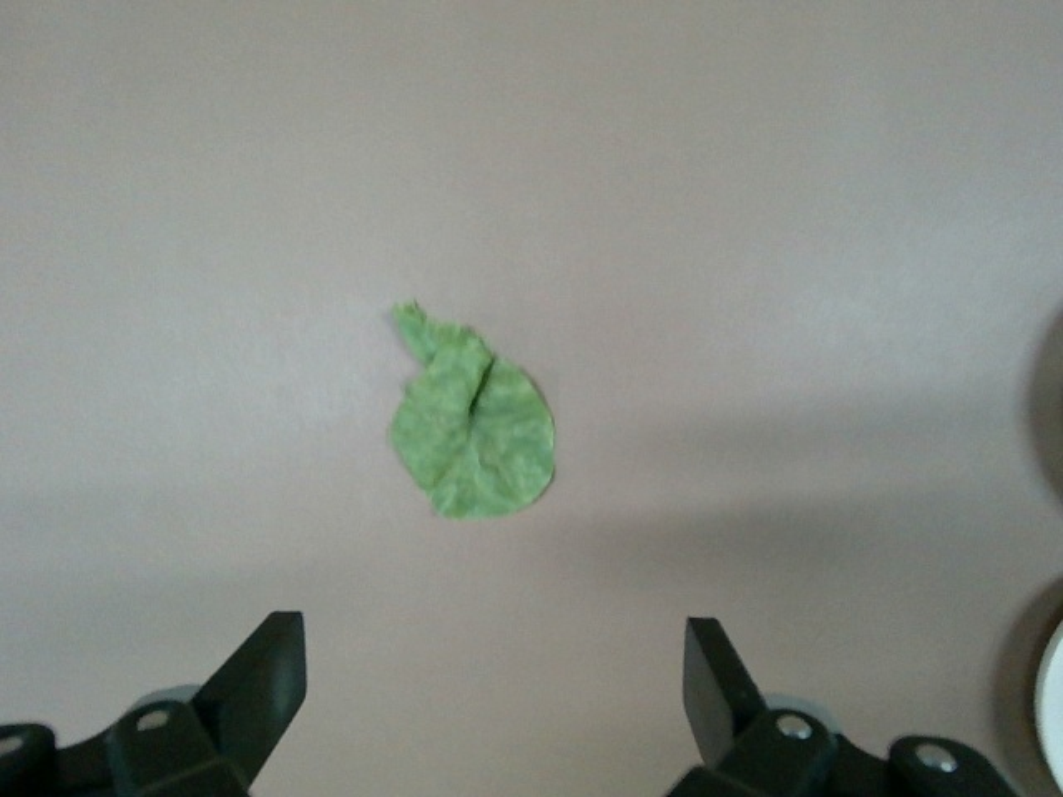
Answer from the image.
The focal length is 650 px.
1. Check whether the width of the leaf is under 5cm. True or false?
false
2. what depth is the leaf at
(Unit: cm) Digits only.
41.9
